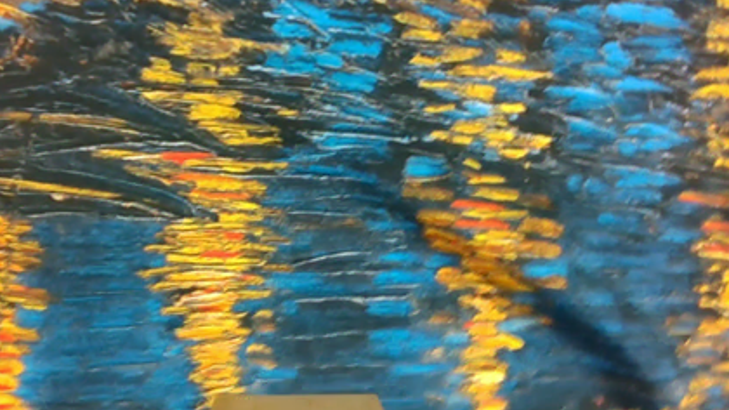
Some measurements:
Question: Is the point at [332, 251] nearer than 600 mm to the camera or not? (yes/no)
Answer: Yes

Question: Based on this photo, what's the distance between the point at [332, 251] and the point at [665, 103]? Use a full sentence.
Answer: Going straight from the point at [332, 251] to the point at [665, 103] covers 185 mm.

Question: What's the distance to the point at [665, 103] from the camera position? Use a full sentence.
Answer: From the viewpoint of this photo, the point at [665, 103] is 416 mm away.

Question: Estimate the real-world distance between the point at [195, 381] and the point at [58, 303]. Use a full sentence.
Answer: Measured in 3D, the distance from the point at [195, 381] to the point at [58, 303] is 80 mm.

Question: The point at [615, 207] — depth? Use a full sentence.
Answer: Along the camera's viewing axis, the point at [615, 207] is 420 mm out.

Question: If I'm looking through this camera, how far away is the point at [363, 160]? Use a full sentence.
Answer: The point at [363, 160] lies at roughly 393 mm from the camera.

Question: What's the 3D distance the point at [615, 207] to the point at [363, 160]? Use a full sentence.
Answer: The point at [615, 207] and the point at [363, 160] are 135 mm apart.

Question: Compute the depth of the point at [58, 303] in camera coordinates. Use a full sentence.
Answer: The photo places the point at [58, 303] at a depth of 379 mm.

